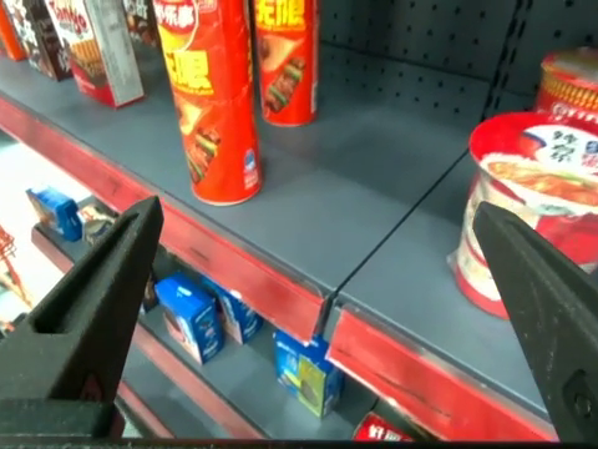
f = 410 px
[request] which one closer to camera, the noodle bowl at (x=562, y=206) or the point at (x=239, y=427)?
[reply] noodle bowl at (x=562, y=206)
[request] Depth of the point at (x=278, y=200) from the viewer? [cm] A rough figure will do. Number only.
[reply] 36
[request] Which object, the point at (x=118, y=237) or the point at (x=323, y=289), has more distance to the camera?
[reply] point at (x=323, y=289)
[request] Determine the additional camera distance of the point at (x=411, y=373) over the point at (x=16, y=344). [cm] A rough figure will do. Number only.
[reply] 19
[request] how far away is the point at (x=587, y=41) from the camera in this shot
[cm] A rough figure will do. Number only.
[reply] 36
